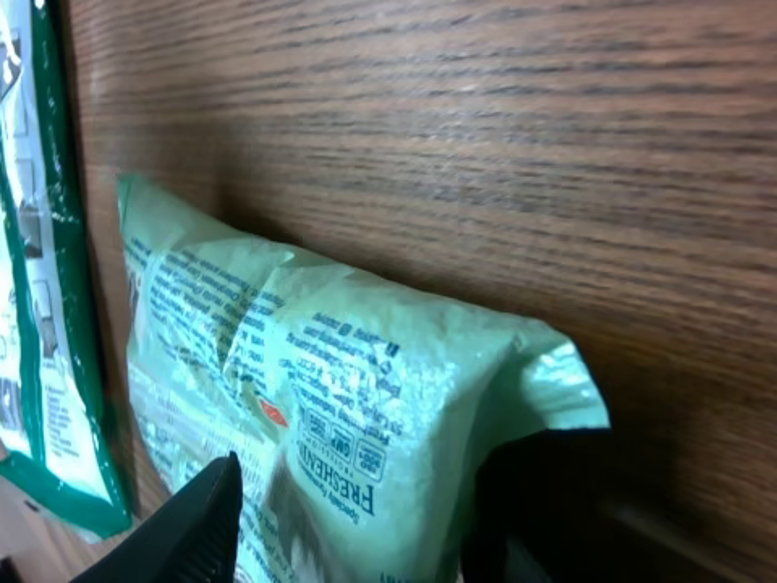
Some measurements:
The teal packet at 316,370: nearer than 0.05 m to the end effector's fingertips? Yes.
